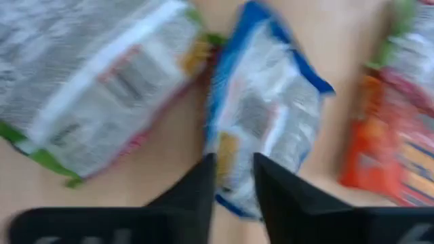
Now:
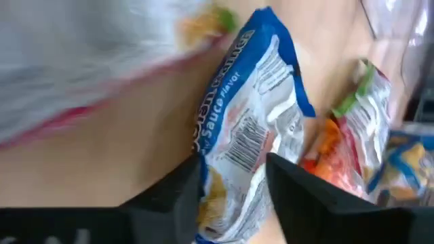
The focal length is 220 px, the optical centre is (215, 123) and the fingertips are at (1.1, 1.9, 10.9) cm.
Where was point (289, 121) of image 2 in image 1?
[296, 95]
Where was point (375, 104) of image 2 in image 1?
[424, 39]
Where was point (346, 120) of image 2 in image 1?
[388, 68]
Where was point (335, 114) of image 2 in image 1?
[372, 66]
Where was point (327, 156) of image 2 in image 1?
[375, 112]
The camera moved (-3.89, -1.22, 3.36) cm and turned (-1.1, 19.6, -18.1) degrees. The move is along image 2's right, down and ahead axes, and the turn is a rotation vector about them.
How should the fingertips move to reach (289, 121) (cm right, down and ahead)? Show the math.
Match in image 1: (296, 95)
Lens distortion: small
Without the rotation = (296, 95) rotated by (1.1, -19.6, 18.1) degrees = (223, 106)
Disparity in x = 223 - 289 = -66 px
Pixels from centre = 223 - 215 = 8 px
Depth = (focal length * move right - pixels from centre * move ahead) / disparity = (220 * (-3.89) - 8 * 3.36) / (-66) = (-855.8 - 26.88) / (-66) = -882.68 / (-66) = 13.4 cm
Right of the camera = (x - centre x) * depth / focal length = (289 - 215) * 13.4 / 220 = 4.5 cm
Down from the camera = (y - centre y) * depth / focal length = (121 - 123) * 13.4 / 220 = -0.1 cm
From the fingertips = (right, down, depth) - fingertips = (4.5, -0.1, 13.4) - (1.1, 1.9, 10.9) = (3.4, -2.0, 2.5) cm
Between the fingers? no
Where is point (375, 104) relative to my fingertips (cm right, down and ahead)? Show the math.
Match in image 1: (424, 39)
Lens distortion: small
Without the rotation = (424, 39) rotated by (1.1, -19.6, 18.1) degrees = (326, 97)
Disparity in x = 326 - 375 = -49 px
Pixels from centre = 326 - 215 = 111 px
Depth = (focal length * move right - pixels from centre * move ahead) / disparity = (220 * (-3.89) - 111 * 3.36) / (-49) = (-855.8 - 372.96) / (-49) = -1228.76 / (-49) = 25.1 cm
Right of the camera: about 18.4 cm
Down from the camera: about -2.1 cm
From the fingertips = (right, down, depth) - fingertips = (18.4, -2.1, 25.1) - (1.1, 1.9, 10.9) = (17.3, -4.0, 14.2) cm
Between the fingers? no
